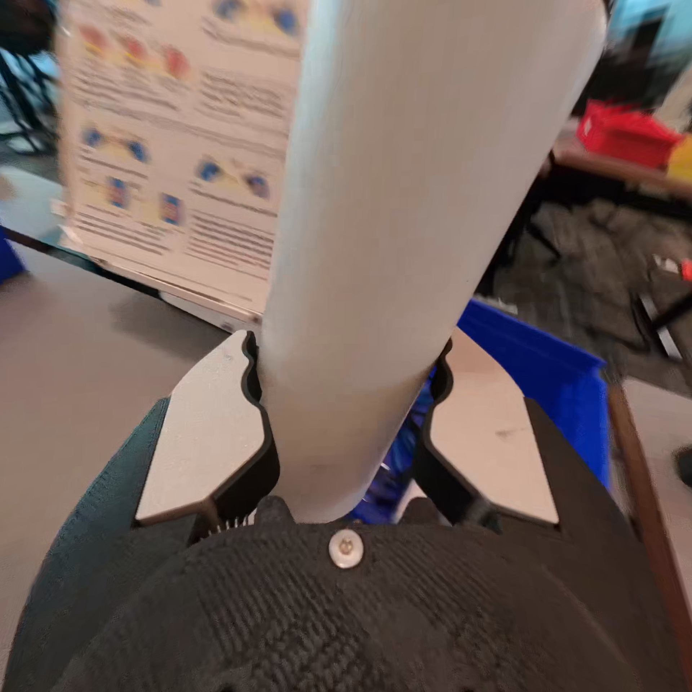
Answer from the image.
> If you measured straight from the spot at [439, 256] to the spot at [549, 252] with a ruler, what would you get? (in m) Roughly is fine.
2.69
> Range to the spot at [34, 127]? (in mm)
2349
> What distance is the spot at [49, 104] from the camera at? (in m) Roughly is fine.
2.55
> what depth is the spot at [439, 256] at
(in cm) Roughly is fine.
7
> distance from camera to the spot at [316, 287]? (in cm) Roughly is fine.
8
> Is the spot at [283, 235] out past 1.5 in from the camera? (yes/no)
Yes.
